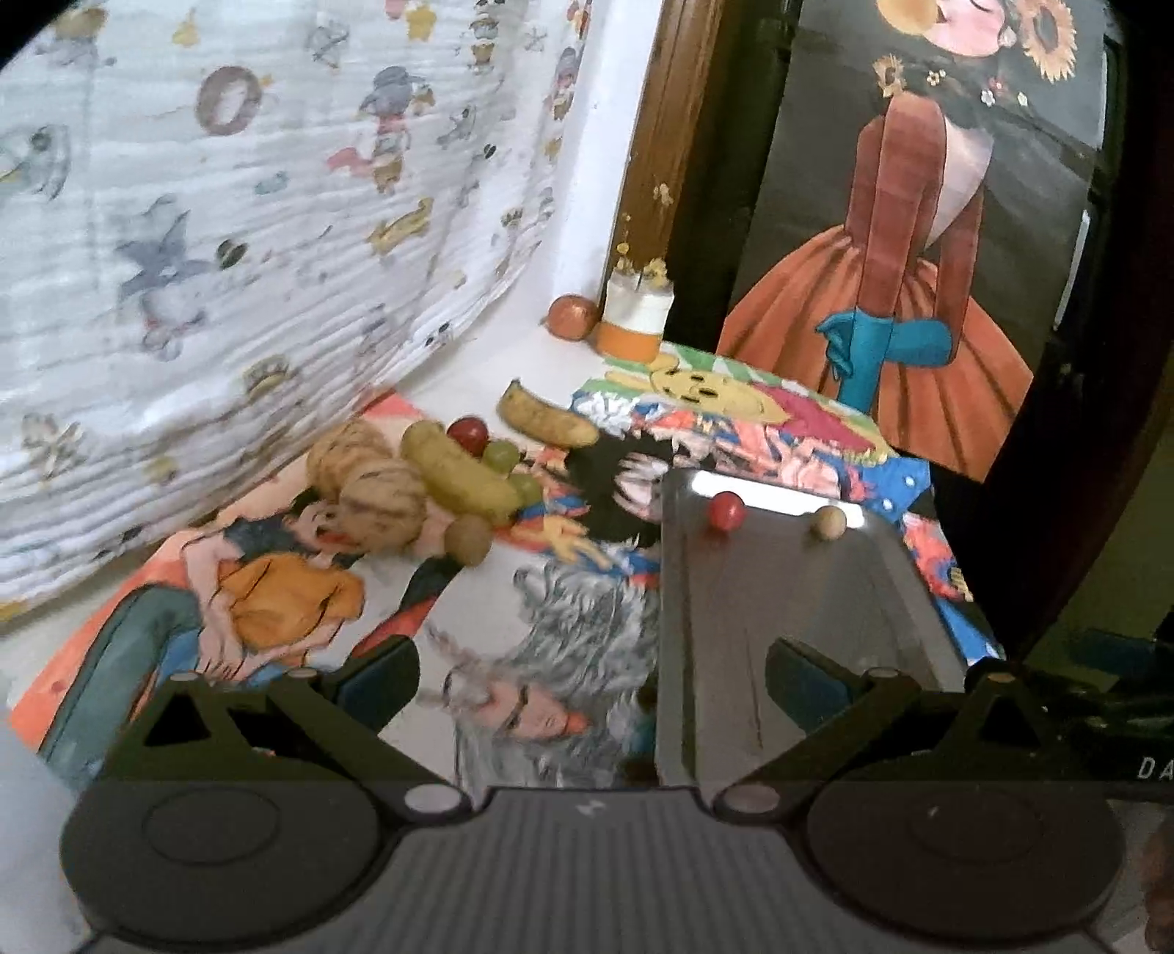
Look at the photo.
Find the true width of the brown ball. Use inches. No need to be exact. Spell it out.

one inch

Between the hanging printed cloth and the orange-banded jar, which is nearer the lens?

the hanging printed cloth

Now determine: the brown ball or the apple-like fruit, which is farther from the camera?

the apple-like fruit

